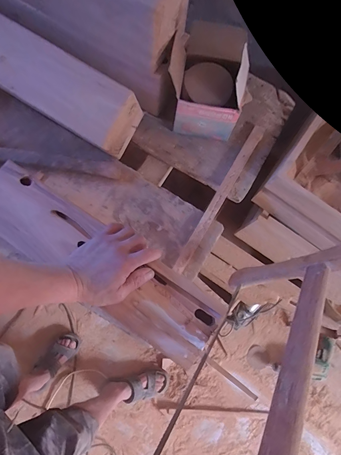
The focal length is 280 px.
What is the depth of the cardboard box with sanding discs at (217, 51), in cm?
57.8
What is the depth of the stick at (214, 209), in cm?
60.3
